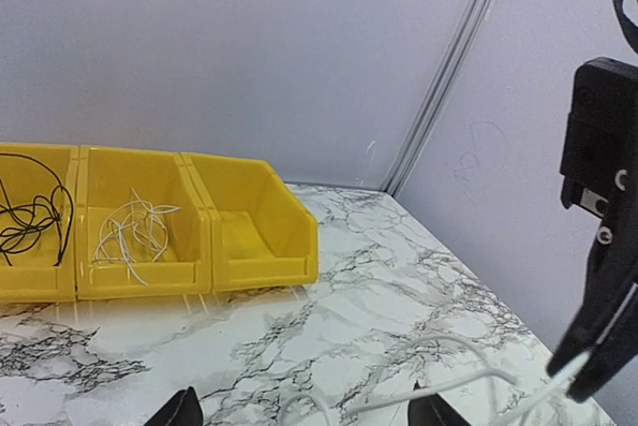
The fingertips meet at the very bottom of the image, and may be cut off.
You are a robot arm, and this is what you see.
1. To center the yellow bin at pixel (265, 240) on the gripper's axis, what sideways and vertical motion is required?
left 4.8 centimeters, down 12.6 centimeters
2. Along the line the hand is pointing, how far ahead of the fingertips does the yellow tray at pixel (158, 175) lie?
32.6 centimeters
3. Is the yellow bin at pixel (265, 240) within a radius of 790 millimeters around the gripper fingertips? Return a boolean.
true
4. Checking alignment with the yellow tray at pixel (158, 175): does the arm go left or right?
left
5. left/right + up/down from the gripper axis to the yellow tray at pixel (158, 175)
left 17.1 centimeters, down 3.2 centimeters
